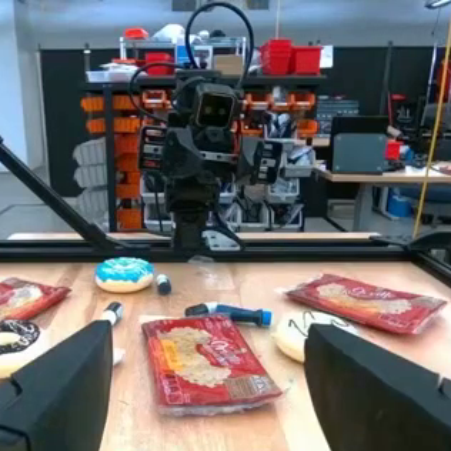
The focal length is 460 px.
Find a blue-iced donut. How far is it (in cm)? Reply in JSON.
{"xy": [123, 273], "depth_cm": 64.0}
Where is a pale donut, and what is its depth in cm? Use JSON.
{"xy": [6, 347], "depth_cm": 44.2}
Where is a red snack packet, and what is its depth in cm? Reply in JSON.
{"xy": [211, 380], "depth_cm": 40.7}
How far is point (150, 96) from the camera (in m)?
2.336
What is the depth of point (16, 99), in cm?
500.1
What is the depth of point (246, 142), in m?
0.559
